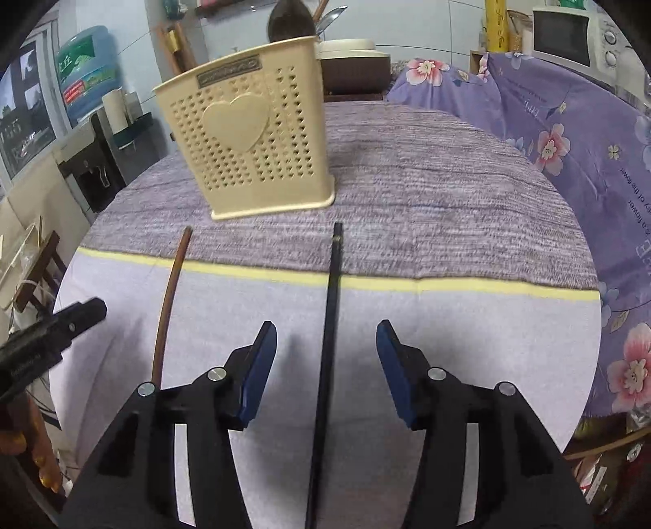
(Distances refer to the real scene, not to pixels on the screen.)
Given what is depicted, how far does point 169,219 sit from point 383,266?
0.27 m

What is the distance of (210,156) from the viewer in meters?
0.19

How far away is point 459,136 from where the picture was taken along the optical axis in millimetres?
325

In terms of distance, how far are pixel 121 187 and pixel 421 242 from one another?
1.06m

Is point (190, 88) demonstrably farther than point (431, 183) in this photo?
No

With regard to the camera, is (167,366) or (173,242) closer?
(167,366)

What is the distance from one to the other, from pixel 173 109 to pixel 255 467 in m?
0.26

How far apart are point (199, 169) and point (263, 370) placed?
7.65 inches

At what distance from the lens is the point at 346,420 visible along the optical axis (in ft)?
0.36

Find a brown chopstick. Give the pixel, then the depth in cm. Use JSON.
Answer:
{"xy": [168, 303], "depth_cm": 17.6}

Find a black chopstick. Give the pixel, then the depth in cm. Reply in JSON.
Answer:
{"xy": [328, 330], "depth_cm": 15.0}

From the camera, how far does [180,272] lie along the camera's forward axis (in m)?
0.20

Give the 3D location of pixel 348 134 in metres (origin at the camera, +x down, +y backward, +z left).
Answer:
(-0.205, -0.362, -0.036)

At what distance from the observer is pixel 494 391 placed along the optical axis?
62 millimetres

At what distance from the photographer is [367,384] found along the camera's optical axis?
123mm

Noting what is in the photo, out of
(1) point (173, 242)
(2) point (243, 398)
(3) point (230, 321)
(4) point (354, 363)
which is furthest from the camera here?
(1) point (173, 242)

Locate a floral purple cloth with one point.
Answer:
(570, 134)

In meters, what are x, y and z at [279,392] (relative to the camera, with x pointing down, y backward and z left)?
(0.073, -0.126, 0.026)

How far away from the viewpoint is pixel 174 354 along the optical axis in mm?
148

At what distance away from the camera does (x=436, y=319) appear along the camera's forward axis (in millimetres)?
142
